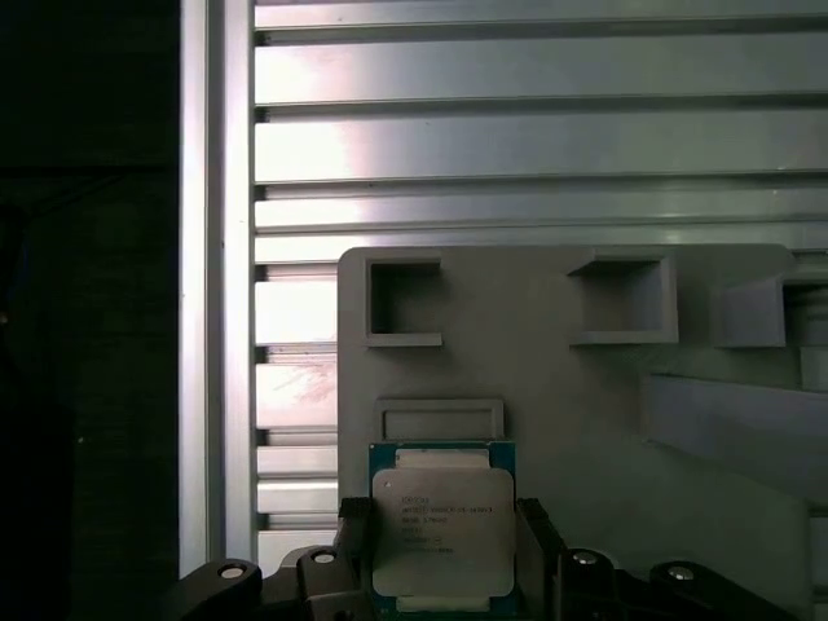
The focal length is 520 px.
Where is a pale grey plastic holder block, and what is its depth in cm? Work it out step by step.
Pixel: (769, 311)
Edge pixels: (769, 278), (771, 346)
Size in the image = √((771 - 769)² + (346 - 278)²) = 68 px
True size ≈ 2.8 cm
Distance from the camera = focal length · true size / size in the image = 520 · 2.8 / 68 = 21.4 cm
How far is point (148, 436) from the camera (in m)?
1.072
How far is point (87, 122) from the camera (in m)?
1.105
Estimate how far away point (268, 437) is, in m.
0.250
